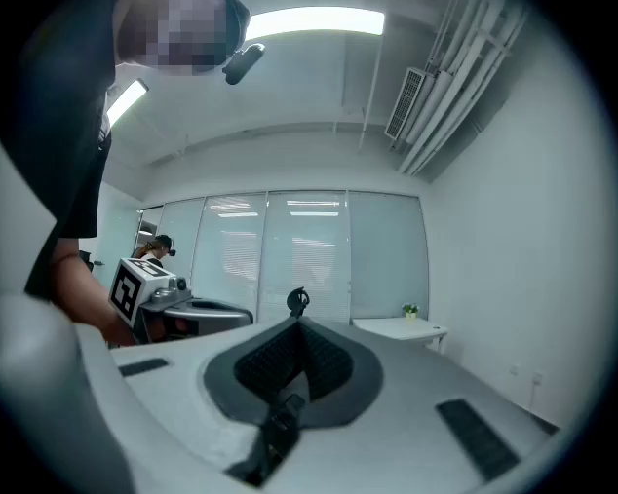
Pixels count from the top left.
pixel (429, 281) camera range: 1.66 meters
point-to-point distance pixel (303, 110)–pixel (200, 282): 2.86 meters
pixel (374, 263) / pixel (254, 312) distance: 1.63 meters
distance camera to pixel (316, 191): 1.96 meters
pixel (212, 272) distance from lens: 1.83 meters
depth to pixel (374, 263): 1.76 meters
